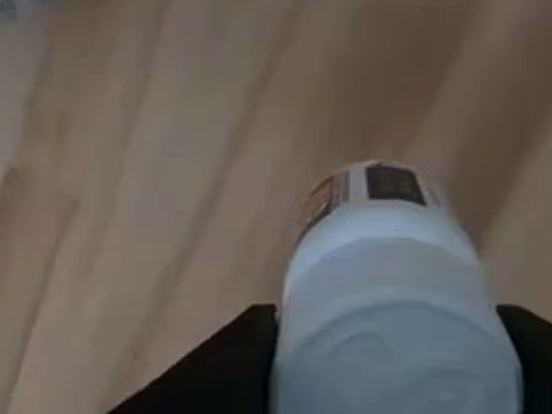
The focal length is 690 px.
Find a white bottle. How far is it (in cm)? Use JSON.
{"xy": [393, 349], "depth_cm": 8.6}
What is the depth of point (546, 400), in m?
0.084
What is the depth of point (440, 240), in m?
0.098
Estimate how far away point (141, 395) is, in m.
0.073
